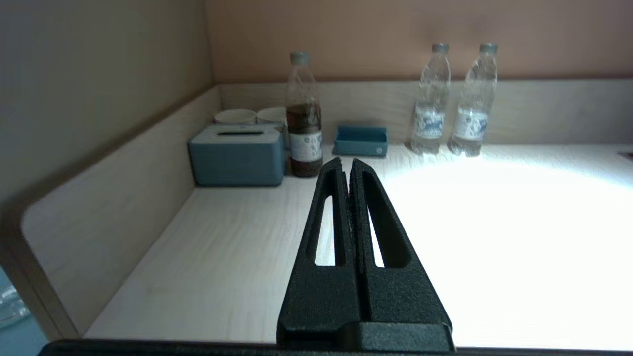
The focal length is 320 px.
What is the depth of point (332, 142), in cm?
78.0
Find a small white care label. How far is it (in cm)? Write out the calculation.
Position in the image: (306, 152)
Edge pixels: (290, 148), (321, 145)
Size in the image = sqrt((321 - 290)**2 + (148 - 145)**2) = 31 px
True size ~ 5.8 cm
Depth = focal length * true size / size in the image = 320 * 5.8 / 31 = 59.9 cm
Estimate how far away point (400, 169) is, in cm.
66.1
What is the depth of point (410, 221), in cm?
49.8
